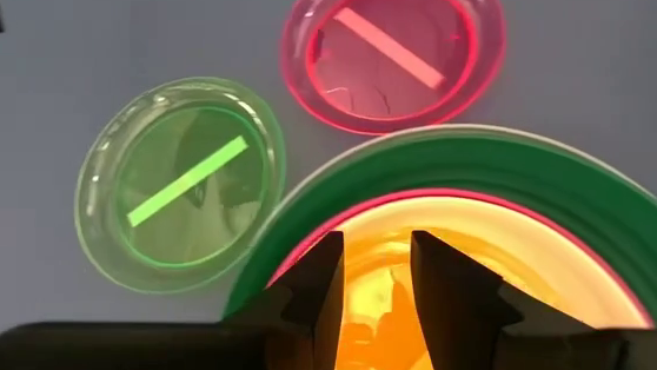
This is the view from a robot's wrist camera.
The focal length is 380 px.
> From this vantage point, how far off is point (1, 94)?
Close to 0.357 metres.
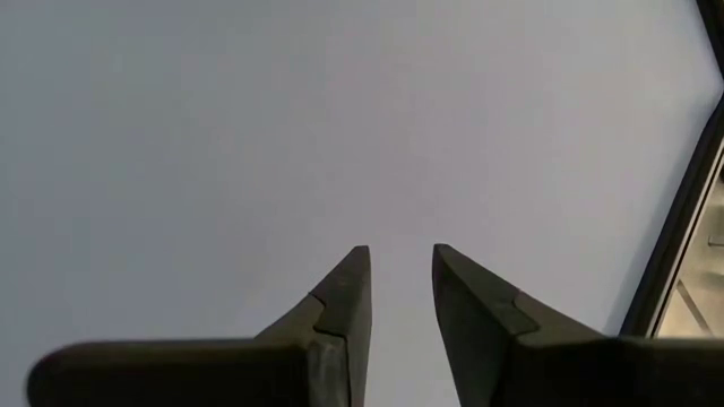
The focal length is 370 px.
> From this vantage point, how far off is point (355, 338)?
Close to 0.068 metres.
